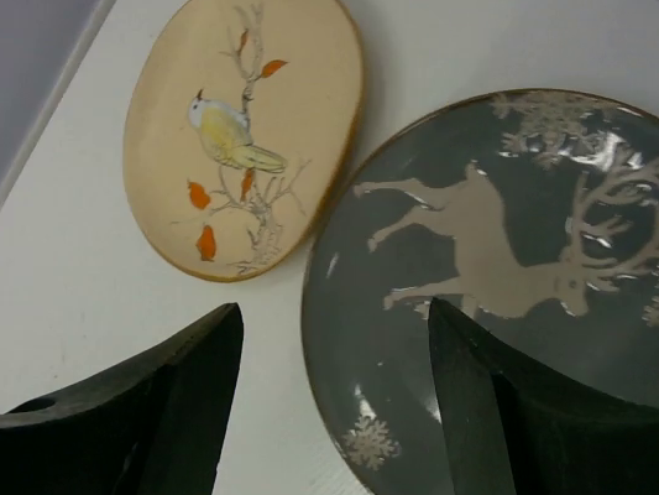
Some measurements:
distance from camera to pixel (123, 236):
399 millimeters.
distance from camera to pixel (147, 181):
372 millimeters.
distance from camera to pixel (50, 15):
455 millimeters.
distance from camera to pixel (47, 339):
438 millimeters.
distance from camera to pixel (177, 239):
348 millimeters.
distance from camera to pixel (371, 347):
262 millimeters.
